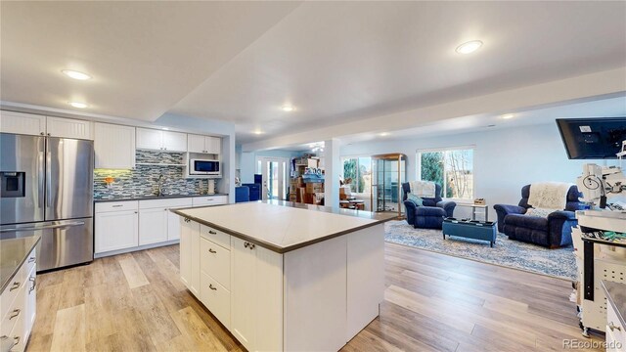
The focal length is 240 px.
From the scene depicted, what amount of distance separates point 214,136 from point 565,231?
6533 millimetres

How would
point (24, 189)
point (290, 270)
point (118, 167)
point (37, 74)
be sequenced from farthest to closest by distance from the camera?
point (118, 167) > point (24, 189) > point (37, 74) > point (290, 270)

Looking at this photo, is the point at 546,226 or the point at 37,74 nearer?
the point at 37,74

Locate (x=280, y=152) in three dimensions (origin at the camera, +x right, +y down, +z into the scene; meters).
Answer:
(-1.29, -0.94, 9.41)

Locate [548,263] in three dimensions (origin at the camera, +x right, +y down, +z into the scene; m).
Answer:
(3.26, 1.21, 3.32)

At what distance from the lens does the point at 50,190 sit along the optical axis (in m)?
3.11

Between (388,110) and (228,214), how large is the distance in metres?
2.93

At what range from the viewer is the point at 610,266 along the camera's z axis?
1729mm

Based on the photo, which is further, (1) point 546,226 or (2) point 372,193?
(2) point 372,193

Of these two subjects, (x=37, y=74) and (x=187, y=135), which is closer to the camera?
(x=37, y=74)

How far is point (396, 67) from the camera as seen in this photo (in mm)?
2365

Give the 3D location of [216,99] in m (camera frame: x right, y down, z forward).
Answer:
(-1.34, -1.07, 3.34)

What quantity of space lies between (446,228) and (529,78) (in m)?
2.79

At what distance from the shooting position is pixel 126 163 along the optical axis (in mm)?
3920

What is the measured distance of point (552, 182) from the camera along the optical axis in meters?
4.76

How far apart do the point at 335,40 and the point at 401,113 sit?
244 cm

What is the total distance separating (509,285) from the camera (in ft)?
8.84

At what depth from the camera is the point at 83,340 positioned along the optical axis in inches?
71.9

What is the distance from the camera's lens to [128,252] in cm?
388

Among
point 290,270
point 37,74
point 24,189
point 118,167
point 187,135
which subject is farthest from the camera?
point 187,135

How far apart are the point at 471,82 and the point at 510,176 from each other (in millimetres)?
3965

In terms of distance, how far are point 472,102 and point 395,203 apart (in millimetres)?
4233

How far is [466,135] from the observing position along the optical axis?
19.5 feet
